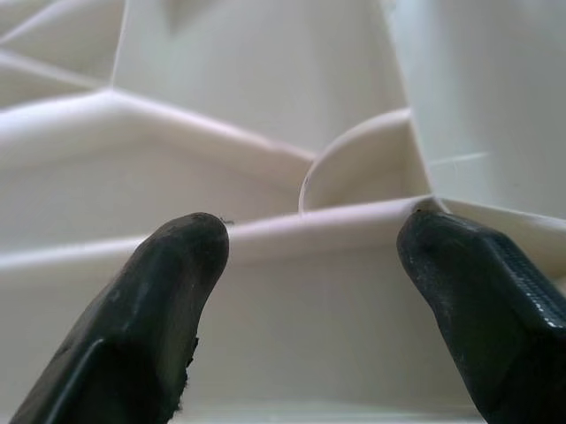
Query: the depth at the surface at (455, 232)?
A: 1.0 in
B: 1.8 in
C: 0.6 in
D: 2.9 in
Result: D: 2.9 in
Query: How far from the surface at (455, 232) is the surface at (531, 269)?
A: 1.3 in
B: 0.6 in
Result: B: 0.6 in
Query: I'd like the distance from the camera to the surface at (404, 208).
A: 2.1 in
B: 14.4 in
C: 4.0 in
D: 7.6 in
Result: C: 4.0 in
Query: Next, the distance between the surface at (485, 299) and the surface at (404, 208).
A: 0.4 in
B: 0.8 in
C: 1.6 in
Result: C: 1.6 in
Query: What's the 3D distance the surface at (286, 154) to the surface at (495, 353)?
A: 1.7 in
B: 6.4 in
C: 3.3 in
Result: C: 3.3 in
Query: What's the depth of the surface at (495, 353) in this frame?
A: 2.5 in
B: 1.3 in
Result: A: 2.5 in
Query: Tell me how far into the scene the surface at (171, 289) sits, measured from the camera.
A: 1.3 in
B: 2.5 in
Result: B: 2.5 in
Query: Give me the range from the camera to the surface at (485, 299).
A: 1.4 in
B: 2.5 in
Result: B: 2.5 in
